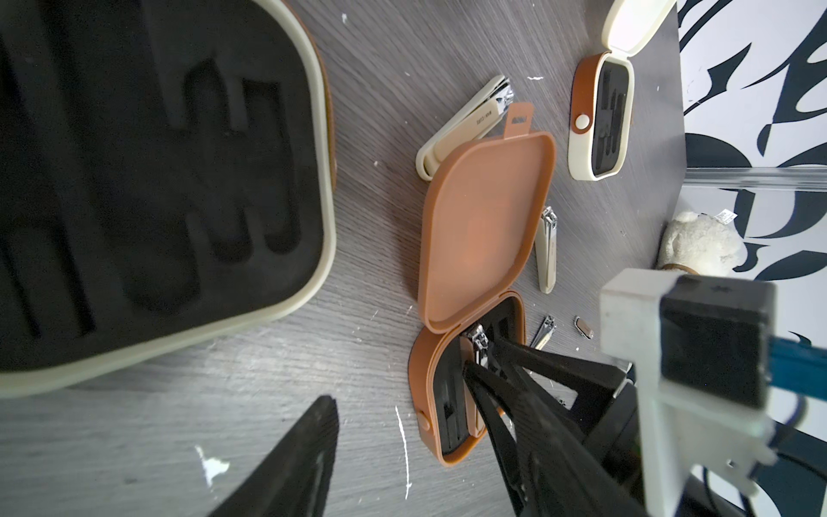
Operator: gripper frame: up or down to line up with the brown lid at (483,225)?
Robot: up
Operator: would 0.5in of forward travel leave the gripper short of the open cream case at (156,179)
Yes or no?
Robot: yes
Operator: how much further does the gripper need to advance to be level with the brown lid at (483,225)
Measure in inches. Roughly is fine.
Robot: 4
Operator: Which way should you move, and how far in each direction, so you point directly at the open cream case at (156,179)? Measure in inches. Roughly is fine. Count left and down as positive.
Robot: (+3, -3)
